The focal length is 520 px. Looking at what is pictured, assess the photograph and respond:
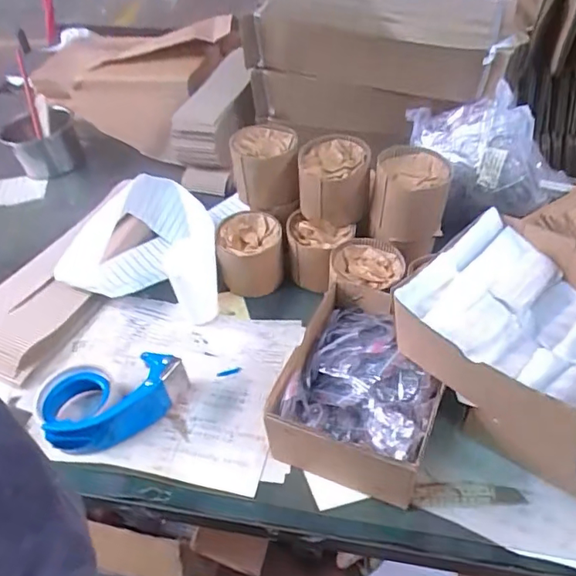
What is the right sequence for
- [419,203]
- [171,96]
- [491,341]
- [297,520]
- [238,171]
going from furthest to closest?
[171,96]
[238,171]
[419,203]
[297,520]
[491,341]

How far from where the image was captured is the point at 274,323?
685 millimetres

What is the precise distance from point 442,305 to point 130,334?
0.410 m

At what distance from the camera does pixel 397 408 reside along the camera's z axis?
0.515m

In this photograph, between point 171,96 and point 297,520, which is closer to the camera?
point 297,520

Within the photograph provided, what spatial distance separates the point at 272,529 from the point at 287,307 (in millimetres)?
284

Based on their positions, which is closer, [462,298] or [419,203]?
[462,298]

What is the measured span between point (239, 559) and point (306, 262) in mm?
417

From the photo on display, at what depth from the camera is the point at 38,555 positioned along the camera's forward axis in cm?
28.8

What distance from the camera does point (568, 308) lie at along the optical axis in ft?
1.607

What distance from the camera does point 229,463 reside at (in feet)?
1.809

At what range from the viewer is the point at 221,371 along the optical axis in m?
0.637

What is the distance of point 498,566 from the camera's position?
1.543 ft

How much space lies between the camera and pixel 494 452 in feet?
1.761

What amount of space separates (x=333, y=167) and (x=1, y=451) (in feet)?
1.625

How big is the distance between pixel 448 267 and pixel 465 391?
0.387ft

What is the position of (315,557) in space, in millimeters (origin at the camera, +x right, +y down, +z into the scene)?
(45, 444, 849)

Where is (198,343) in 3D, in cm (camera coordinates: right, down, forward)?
(-11.5, 7.2, 66.8)

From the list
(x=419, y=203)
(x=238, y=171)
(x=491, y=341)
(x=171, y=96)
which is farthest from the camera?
(x=171, y=96)

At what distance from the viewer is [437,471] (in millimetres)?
533

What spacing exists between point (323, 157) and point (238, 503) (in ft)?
1.397

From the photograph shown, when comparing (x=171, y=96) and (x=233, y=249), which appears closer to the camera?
(x=233, y=249)

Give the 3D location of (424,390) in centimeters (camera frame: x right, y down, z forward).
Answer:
(13.5, 10.2, 51.3)
